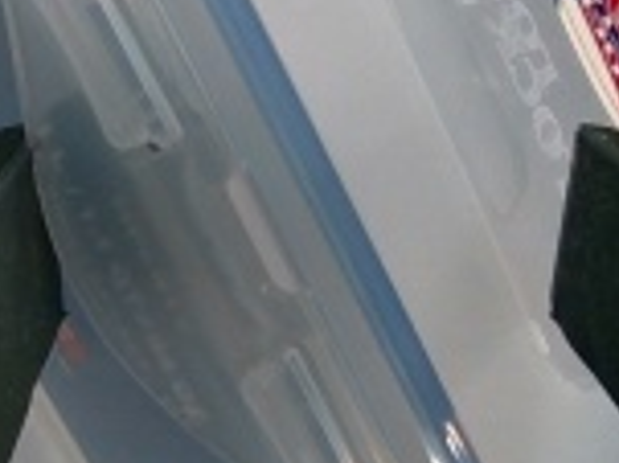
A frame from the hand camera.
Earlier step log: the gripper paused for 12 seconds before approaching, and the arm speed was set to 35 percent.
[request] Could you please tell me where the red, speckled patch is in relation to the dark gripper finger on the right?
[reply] The red, speckled patch is above the right-hand gripper finger, in the top right corner of the view.
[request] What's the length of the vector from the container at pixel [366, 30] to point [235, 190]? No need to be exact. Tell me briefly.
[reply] Best guess: 1 inch.
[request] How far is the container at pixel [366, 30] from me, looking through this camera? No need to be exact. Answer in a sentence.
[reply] I'd estimate 4 inches.
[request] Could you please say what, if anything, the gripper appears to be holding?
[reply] Nothing clearly; its fingers are wide apart.
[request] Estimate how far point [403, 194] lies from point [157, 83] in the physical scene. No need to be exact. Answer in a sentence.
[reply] It's about 1 inch.
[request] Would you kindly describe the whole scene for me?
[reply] This is a blurry close-up dominated by clear or frosted plastic surfaces, with a blue strip running diagonally through the middle. Dark gripper fingers show at the left and right edges, and faint raised markings are visible near the top right. A small patch of red, speckled material appears in the top right corner.
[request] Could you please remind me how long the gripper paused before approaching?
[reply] 12 seconds
